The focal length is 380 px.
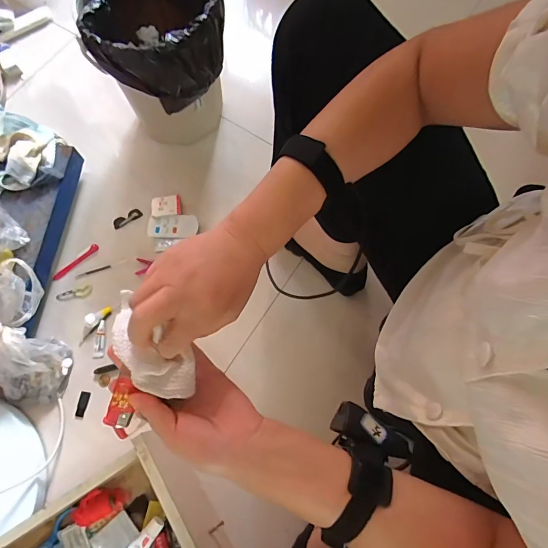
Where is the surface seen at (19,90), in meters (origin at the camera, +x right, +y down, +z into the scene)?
(-0.608, -0.439, 0.913)

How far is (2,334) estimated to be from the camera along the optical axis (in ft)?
2.026

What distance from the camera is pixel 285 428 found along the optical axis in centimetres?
33.7

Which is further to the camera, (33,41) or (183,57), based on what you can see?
(33,41)

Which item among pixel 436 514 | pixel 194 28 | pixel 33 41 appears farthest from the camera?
pixel 33 41

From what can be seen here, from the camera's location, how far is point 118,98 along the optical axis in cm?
86.4

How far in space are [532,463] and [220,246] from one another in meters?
0.261

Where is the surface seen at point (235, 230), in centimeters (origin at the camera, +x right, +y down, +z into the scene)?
(-3.4, -3.8, 33.7)

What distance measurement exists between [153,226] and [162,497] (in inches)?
19.53

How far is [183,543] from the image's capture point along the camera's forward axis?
0.479m

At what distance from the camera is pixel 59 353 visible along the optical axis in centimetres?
69.1

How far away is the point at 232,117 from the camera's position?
88.3 cm

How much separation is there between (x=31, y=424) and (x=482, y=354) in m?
0.726

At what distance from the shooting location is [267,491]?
31.3 centimetres

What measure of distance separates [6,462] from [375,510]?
618 millimetres

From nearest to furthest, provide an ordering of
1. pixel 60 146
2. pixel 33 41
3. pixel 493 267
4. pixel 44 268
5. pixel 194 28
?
pixel 493 267, pixel 194 28, pixel 44 268, pixel 60 146, pixel 33 41

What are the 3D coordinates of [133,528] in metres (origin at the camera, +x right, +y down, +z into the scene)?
(-0.215, 0.389, 0.586)

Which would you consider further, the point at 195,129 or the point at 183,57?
the point at 195,129

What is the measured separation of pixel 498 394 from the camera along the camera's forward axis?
0.247 m

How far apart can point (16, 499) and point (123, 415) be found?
446mm

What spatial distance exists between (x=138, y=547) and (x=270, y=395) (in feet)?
1.051

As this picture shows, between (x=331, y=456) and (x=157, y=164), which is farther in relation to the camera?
(x=157, y=164)

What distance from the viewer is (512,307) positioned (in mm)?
235
